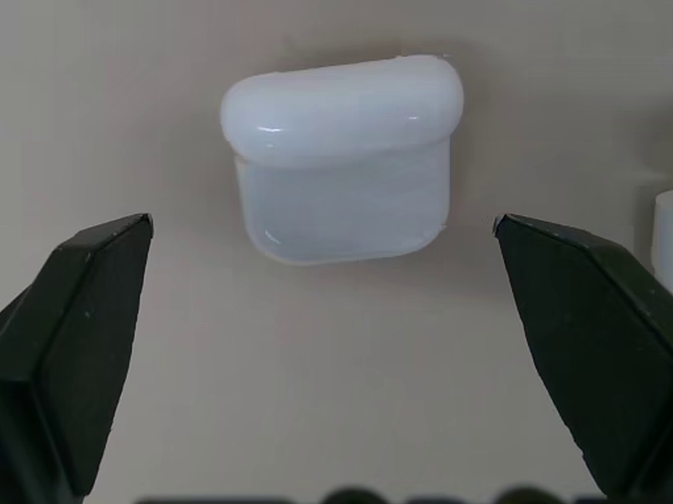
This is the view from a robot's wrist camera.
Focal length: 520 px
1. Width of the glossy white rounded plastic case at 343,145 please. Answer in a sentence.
The width across the glossy white rounded plastic case at 343,145 works out to 4.6 cm.
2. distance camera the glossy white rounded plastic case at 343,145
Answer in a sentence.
In camera coordinates, the glossy white rounded plastic case at 343,145 has a depth of 10.4 cm.
